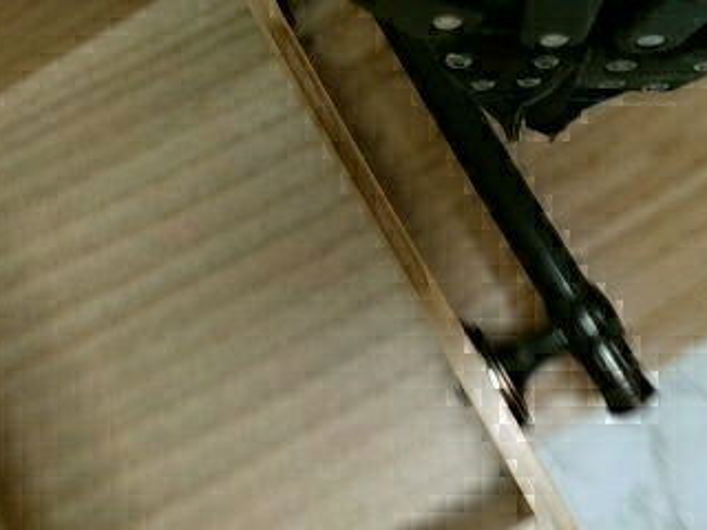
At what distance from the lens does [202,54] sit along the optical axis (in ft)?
1.336

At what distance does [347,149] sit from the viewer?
0.301 metres

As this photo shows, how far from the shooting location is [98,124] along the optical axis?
1.350 feet

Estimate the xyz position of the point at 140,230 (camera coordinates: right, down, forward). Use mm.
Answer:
(-122, -20, 400)

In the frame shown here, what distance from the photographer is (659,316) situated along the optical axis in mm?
353

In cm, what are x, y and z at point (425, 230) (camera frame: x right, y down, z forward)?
(4.0, -1.9, 37.9)

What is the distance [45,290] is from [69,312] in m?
0.020

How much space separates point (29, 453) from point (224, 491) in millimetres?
114

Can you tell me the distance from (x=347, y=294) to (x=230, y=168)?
0.100 meters

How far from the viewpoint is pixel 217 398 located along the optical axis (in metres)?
0.380

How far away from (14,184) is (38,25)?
0.093m

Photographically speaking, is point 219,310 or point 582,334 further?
point 219,310

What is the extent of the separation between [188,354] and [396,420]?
121mm

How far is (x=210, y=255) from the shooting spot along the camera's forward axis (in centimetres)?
39.2

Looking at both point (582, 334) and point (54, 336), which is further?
point (54, 336)

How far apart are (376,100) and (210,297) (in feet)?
0.481

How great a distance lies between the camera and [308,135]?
0.393 m

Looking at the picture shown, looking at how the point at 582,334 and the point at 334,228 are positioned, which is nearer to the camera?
the point at 582,334

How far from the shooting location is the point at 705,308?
1.147 feet

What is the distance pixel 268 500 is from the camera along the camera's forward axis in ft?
1.207

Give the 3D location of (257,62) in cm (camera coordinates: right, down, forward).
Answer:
(-5.6, -11.8, 40.2)
